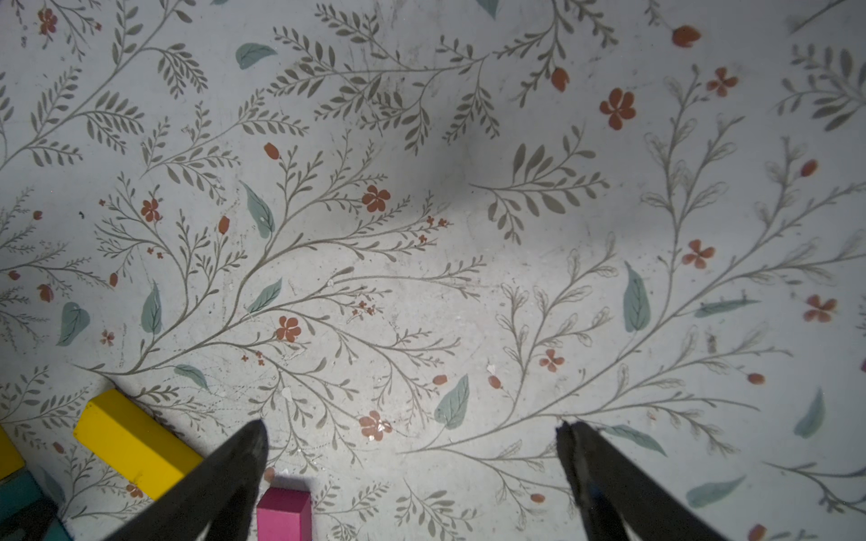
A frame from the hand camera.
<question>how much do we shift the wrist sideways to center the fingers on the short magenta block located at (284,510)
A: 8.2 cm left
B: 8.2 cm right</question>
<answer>A</answer>
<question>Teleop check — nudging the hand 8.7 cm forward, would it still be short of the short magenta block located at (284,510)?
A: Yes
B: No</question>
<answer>B</answer>
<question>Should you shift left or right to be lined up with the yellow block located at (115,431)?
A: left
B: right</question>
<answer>A</answer>
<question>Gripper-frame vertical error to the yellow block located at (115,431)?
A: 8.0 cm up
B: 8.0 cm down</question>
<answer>B</answer>
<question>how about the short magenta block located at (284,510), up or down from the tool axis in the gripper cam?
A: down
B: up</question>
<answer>A</answer>
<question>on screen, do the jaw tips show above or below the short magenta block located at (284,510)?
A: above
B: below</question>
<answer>A</answer>
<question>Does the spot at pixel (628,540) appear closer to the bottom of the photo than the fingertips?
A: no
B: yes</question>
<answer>B</answer>
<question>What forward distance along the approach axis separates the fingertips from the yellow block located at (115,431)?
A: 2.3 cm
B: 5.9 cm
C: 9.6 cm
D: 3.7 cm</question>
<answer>B</answer>
